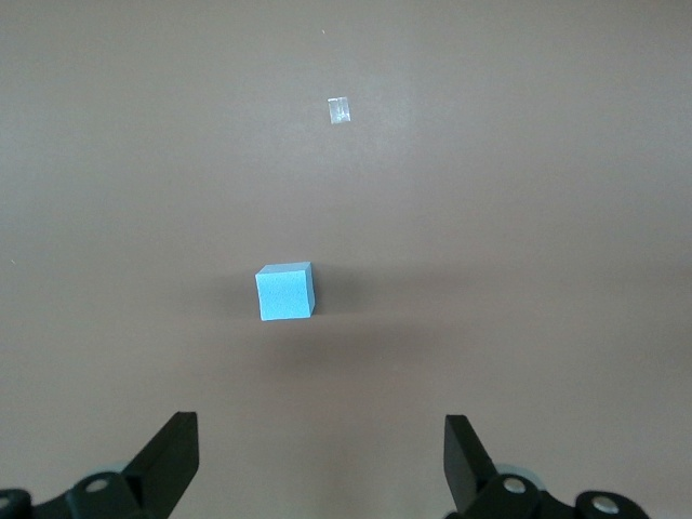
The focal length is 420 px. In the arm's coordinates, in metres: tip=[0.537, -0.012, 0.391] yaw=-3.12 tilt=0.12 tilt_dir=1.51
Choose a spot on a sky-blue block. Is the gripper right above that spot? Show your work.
Sky-blue block: at (284, 285)
Spot straight below the gripper: (344, 250)
Offset right in the image ~ -0.072 m
Offset up in the image ~ -0.031 m
Image right, in the arm's axes = (cos(yaw), sin(yaw)) = (cos(-3.12), sin(-3.12)) = (-1.000, -0.022)
Image up, in the arm's axes = (-sin(yaw), cos(yaw)) = (0.022, -1.000)
Move = offset right * image right + offset up * image up = -0.072 * (-1.000, -0.022) + (-0.031) * (0.022, -1.000) = (0.071, 0.033) m
Target = tip + move = (0.537, -0.012) + (0.071, 0.033) = (0.608, 0.021) m
Length of the move = sqrt(0.071**2 + 0.033**2) = 0.078 m
Lined up (within 0.02 m)? 0.078 >= 0.02, so no
